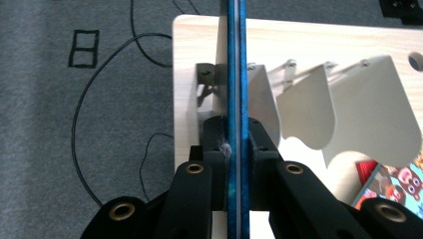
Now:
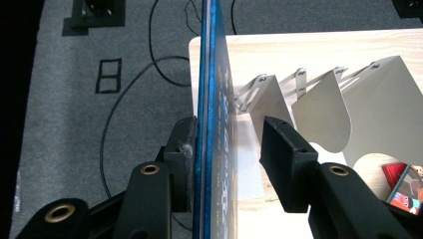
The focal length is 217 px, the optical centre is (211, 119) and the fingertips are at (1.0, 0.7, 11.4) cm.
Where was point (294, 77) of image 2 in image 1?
[284, 68]
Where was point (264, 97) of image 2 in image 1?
[251, 86]
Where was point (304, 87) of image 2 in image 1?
[292, 79]
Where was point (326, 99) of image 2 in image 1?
[313, 93]
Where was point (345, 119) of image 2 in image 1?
[330, 116]
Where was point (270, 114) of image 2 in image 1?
[255, 102]
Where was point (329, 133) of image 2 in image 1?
[312, 129]
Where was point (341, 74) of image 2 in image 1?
[331, 69]
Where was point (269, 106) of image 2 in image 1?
[255, 95]
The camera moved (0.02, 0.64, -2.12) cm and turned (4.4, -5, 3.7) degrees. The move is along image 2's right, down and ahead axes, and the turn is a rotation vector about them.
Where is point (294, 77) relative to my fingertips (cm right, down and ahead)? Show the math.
In image 1: (284, 68)
Lens distortion: small
Without the rotation = (284, 68) rotated by (-4.4, 5, -3.7) degrees = (301, 79)
Shift in x = 301 - 294 = 7 px, too small to triangulate
Estimated depth: about 28.5 cm
Right of the camera = (x - centre x) * depth / focal length = (294 - 211) * 28.5 / 217 = 10.9 cm
Down from the camera = (y - centre y) * depth / focal length = (77 - 119) * 28.5 / 217 = -5.5 cm
Offset = (right, down, depth) - fingertips = (10.9, -5.5, 28.5) - (1.0, 0.7, 11.4) = (9.9, -6.2, 17.1) cm
Between the fingers? no
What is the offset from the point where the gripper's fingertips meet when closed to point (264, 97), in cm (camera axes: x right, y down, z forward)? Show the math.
In image 1: (251, 86)
Lens distortion: small
Without the rotation = (251, 86) rotated by (-4.4, 5, -3.7) degrees = (269, 99)
Shift in x = 269 - 264 = 5 px, too small to triangulate
Estimated depth: about 30.4 cm
Right of the camera = (x - centre x) * depth / focal length = (264 - 211) * 30.4 / 217 = 7.4 cm
Down from the camera = (y - centre y) * depth / focal length = (97 - 119) * 30.4 / 217 = -3.1 cm
Offset = (right, down, depth) - fingertips = (7.4, -3.1, 30.4) - (1.0, 0.7, 11.4) = (6.4, -3.8, 19.0) cm
Between the fingers? no
